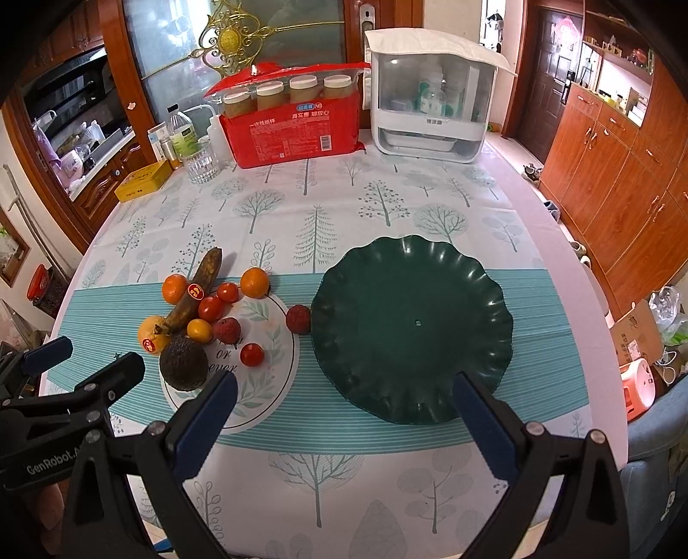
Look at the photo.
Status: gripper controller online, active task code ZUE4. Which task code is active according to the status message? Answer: ZUE4
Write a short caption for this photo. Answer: A robot's two grippers reach toward a table set with fruit and a green plate.
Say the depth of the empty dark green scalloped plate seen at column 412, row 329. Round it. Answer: 30 cm.
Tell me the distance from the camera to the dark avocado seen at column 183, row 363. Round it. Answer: 24 cm.
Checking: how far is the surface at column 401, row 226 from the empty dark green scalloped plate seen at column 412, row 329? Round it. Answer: 18 cm.
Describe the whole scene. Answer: Two black robot grippers reach over a table covered with a tree-print cloth and a teal striped runner, where assorted fruit sits next to an empty dark green plate. A red package, a white storage container with clear panels, a bottle and a glass stand at the back of the table. Around it are wooden cabinets, a doorway to a kitchen area and some shoes on the floor.
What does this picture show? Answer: It shows a table with a tree-patterned cloth, where a group of fruit and tomatoes sits beside a large dark green plate, with black robot grippers in front.
